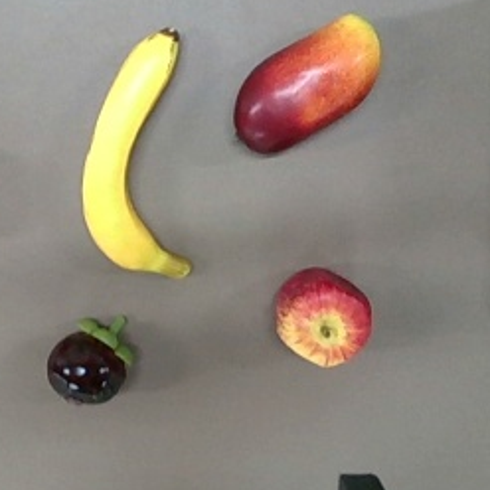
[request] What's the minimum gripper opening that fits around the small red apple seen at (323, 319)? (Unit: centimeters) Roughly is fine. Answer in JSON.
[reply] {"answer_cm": 7}
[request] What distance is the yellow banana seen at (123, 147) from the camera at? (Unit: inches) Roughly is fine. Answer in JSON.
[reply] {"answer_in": 22}
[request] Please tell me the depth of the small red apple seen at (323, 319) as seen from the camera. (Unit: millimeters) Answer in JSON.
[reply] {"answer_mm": 556}
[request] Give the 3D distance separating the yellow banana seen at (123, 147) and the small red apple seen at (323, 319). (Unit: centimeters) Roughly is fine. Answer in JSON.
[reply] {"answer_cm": 19}
